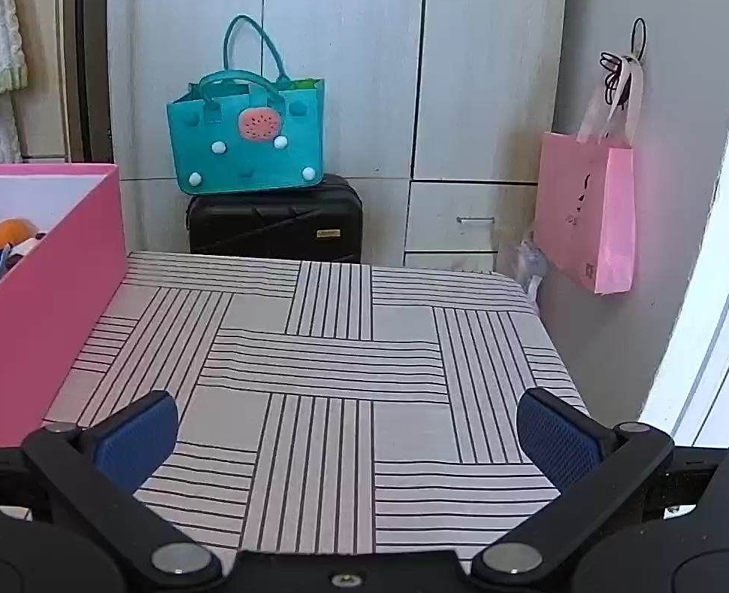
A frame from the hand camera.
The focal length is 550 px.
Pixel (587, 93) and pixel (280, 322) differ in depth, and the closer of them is pixel (280, 322).
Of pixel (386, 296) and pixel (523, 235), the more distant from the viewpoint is pixel (523, 235).
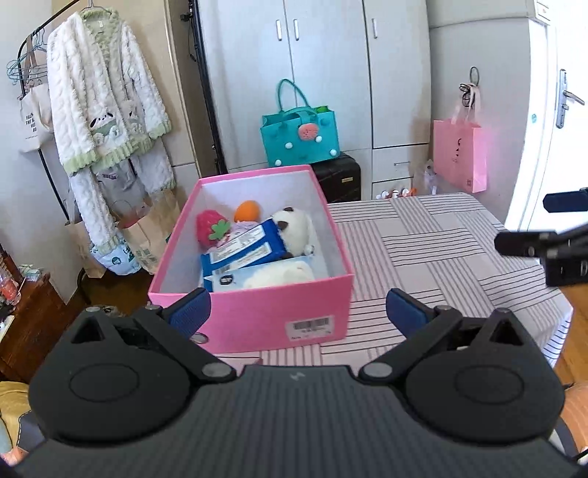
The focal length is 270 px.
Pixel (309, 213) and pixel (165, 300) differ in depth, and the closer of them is pixel (165, 300).
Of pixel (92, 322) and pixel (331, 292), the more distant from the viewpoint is pixel (331, 292).
